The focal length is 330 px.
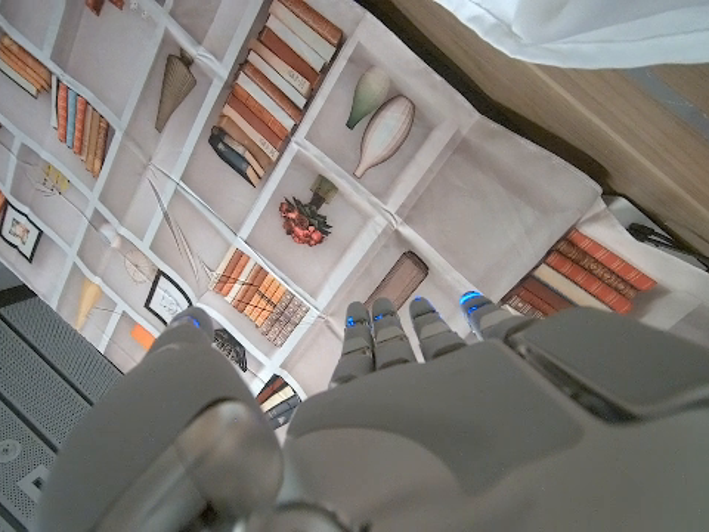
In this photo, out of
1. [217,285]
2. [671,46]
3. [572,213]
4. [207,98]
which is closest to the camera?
[671,46]

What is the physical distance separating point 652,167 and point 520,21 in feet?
0.83

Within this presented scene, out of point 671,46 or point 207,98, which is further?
point 207,98

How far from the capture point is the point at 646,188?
427mm

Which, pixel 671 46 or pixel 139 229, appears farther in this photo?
pixel 139 229

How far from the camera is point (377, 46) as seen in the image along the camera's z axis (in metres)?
0.49

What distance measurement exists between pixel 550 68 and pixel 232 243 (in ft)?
1.62

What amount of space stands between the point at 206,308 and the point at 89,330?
33.3 cm

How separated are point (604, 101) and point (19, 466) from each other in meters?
1.61

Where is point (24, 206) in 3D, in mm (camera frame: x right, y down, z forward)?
(-741, -125, 645)

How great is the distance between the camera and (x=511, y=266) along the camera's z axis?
51.7 centimetres

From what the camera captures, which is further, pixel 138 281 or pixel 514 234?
pixel 138 281

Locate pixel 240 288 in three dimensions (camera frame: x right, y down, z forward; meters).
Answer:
(-0.224, 0.041, 0.607)

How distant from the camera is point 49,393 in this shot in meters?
1.10

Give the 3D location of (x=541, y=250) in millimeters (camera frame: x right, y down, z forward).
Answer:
(255, -18, 499)

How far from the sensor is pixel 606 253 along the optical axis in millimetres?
506

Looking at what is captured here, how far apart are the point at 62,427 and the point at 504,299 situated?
4.890 feet

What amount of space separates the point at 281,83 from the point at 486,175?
1.113 feet

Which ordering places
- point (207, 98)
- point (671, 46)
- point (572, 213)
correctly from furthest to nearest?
point (207, 98)
point (572, 213)
point (671, 46)

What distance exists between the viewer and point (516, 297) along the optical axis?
53.4cm

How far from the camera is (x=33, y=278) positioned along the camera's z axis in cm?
68.1

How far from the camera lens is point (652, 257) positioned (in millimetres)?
485

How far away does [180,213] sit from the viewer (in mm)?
595
